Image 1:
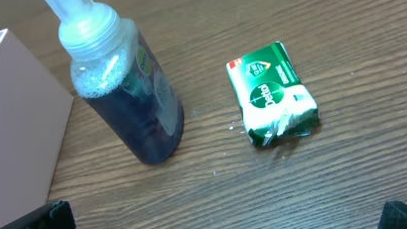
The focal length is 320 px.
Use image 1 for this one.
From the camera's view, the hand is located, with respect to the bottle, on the right.
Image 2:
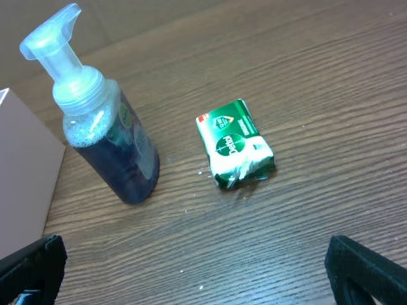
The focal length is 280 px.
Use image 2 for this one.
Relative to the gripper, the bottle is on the left.
